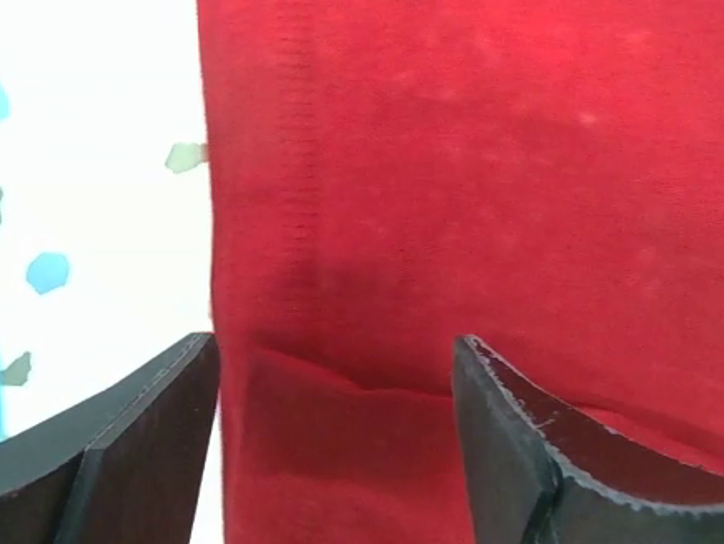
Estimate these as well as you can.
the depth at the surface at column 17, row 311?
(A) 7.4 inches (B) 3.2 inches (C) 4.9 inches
A
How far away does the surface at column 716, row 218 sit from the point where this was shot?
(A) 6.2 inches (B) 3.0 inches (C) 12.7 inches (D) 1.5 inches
A
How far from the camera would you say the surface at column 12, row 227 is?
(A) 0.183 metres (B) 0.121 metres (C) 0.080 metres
A
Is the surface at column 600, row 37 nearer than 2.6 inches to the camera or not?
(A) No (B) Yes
A
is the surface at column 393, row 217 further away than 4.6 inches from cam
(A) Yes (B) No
A
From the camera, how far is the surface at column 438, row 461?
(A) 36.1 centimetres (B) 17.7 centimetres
B
